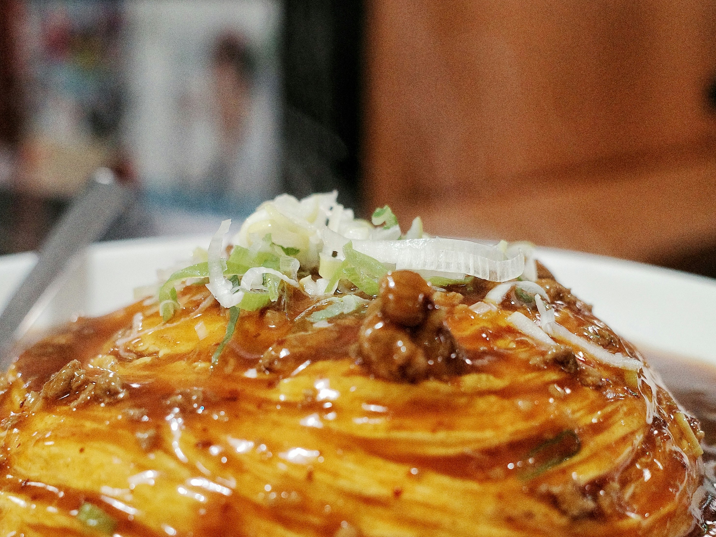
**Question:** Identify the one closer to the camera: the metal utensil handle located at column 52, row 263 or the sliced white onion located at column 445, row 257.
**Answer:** the sliced white onion

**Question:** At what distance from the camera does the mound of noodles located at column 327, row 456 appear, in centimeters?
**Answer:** roughly 26 cm

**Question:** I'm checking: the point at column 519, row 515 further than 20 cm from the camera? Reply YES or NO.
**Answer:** YES

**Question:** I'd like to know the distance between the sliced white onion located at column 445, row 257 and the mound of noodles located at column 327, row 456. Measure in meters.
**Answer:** roughly 0.05 m

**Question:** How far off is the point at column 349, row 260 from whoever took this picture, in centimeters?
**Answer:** roughly 29 cm

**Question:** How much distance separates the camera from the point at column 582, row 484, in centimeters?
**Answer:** roughly 26 cm

